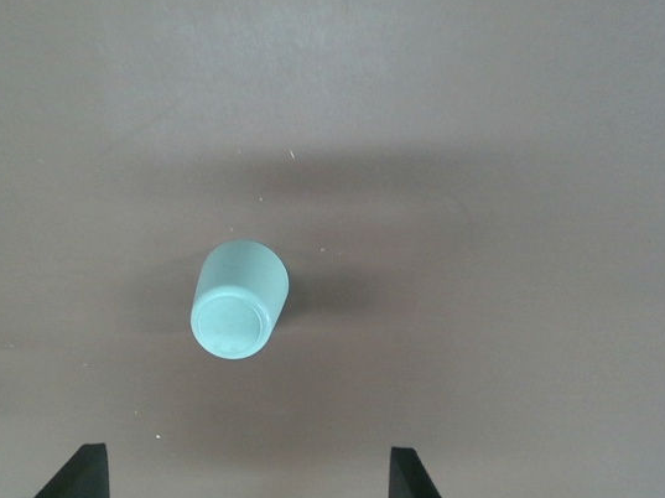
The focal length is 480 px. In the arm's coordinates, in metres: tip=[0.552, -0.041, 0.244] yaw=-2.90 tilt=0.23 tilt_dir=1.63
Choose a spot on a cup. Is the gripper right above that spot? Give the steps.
Cup: at (239, 299)
Spot straight below the gripper: (281, 256)
Gap right in the image ≈ -0.025 m
Gap up in the image ≈ -0.005 m
Image right, in the arm's axes = (cos(yaw), sin(yaw)) = (cos(-2.90), sin(-2.90)) = (-0.971, -0.239)
Image up, in the arm's axes = (-sin(yaw), cos(yaw)) = (0.239, -0.971)
Move = gap right * image right + gap up * image up = -0.025 * (-0.971, -0.239) + (-0.005) * (0.239, -0.971) = (0.023, 0.011) m
New position = tip + move = (0.552, -0.041) + (0.023, 0.011) = (0.575, -0.030) m
Length of the move = sqrt(0.023^2 + 0.011^2) = 0.025 m
Lined up (within 0.02 m)? 0.025 >= 0.02, so no
